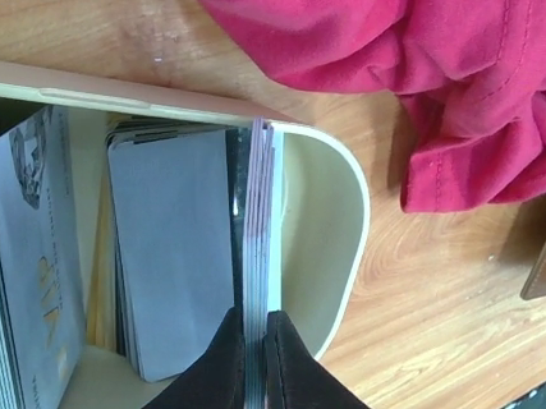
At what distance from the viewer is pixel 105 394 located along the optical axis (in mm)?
178

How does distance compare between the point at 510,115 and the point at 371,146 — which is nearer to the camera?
the point at 510,115

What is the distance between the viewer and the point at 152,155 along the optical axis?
15.5cm

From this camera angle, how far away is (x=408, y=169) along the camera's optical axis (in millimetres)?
226

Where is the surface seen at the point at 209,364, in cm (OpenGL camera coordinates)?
(-1.1, -2.9, -9.7)

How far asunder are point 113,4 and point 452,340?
254 mm

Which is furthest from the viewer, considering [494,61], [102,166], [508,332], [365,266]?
[508,332]

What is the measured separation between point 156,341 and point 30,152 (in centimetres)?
7.6

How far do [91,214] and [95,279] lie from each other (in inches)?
0.93

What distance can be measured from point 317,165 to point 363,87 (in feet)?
0.102

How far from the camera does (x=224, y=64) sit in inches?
7.36

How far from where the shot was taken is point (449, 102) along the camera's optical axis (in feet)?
0.626

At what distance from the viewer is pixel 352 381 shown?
28.6 centimetres

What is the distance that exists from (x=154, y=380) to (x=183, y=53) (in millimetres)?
108

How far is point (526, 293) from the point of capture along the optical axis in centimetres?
29.2

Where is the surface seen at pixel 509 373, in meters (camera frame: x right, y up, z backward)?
(0.159, -0.114, -0.364)

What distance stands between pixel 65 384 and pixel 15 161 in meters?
0.080

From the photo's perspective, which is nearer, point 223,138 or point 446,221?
point 223,138

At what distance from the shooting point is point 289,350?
105mm

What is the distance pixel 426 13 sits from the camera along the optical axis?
0.146 m

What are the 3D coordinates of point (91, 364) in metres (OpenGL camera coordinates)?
(-0.063, -0.056, -0.187)

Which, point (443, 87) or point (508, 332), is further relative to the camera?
point (508, 332)

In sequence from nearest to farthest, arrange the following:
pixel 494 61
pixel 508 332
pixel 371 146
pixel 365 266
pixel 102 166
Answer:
pixel 494 61 → pixel 102 166 → pixel 371 146 → pixel 365 266 → pixel 508 332
